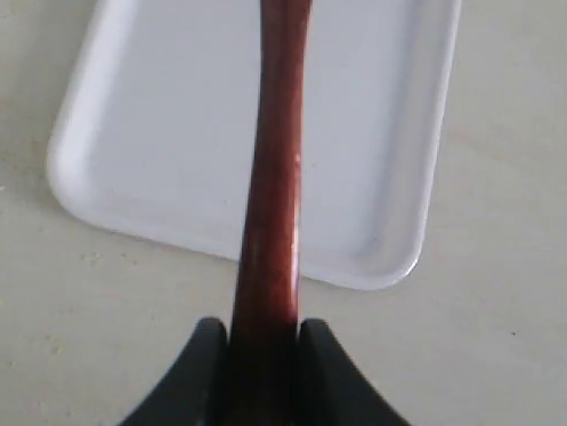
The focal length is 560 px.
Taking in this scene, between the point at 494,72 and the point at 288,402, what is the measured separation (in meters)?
0.298

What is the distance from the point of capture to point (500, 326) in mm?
315

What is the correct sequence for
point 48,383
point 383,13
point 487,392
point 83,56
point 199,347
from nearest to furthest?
point 199,347 → point 48,383 → point 83,56 → point 487,392 → point 383,13

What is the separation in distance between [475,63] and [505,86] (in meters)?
0.024

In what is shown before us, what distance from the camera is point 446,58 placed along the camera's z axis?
0.331 meters

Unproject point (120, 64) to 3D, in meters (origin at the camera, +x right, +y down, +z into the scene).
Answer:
(-0.086, -0.078, 0.295)

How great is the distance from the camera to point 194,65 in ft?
1.000

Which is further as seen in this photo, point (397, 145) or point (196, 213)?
point (397, 145)

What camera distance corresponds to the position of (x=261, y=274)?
0.364 feet

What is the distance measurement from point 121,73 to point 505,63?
0.756 feet

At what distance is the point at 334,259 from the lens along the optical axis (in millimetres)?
298

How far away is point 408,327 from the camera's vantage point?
0.303 meters

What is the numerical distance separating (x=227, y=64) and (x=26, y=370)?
18.5 centimetres

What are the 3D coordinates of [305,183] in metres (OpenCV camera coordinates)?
(0.012, -0.016, 0.306)

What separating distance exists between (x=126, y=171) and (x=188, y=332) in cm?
8.7

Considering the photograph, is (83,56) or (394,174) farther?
(394,174)

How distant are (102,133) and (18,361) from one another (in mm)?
117

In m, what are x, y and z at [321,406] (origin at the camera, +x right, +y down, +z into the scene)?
(0.006, 0.029, 0.085)

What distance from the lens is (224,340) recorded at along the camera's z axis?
105 mm

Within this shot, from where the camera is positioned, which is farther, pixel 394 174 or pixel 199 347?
pixel 394 174

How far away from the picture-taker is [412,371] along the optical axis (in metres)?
0.299

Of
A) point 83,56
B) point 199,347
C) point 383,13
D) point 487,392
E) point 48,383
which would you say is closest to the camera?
point 199,347

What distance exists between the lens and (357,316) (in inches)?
11.74
